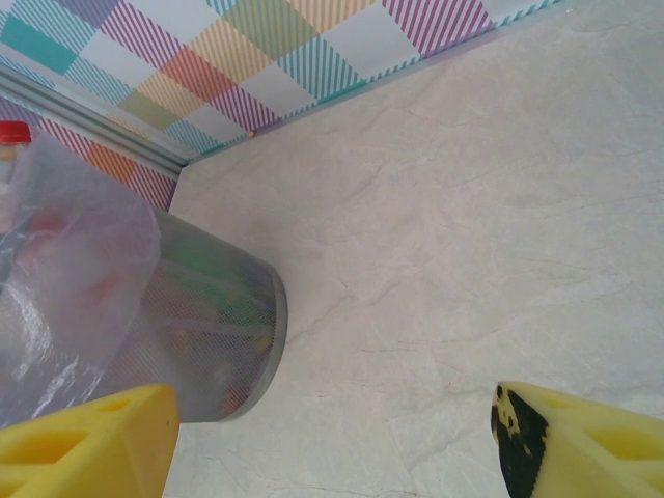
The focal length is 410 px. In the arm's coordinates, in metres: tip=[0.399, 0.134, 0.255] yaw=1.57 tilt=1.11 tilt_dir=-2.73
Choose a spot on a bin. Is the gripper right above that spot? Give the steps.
Bin: pixel (198, 332)
Going straight down, the gripper lands at: (578, 445)
Offset right in the picture: about -0.269 m
Offset up in the picture: about 0.105 m
Picture right, in the arm's axes = (cos(yaw), sin(yaw)) = (cos(1.57), sin(1.57)) = (0.001, 1.000)
Picture up, in the arm's axes = (-sin(yaw), cos(yaw)) = (-1.000, 0.001)
Move = offset right * picture right + offset up * picture up = -0.269 * (0.001, 1.000) + 0.105 * (-1.000, 0.001) = (-0.105, -0.269) m
Goal = tip + move = (0.399, 0.134) + (-0.105, -0.269) = (0.294, -0.135) m
Distance to move = sqrt((-0.105)^2 + (-0.269)^2) = 0.289 m
Lined up (within 0.02 m)? 0.289 >= 0.02, so no
